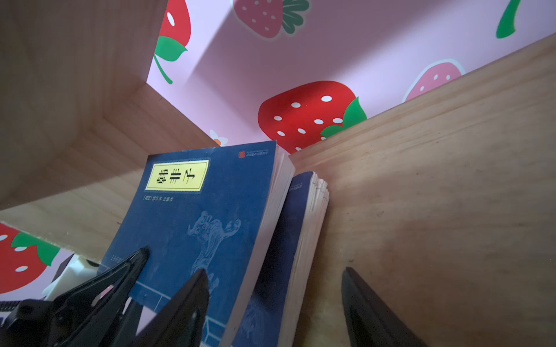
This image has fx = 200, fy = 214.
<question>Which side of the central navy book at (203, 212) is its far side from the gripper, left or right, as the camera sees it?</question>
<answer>left</answer>
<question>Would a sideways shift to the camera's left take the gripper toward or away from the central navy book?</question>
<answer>toward</answer>
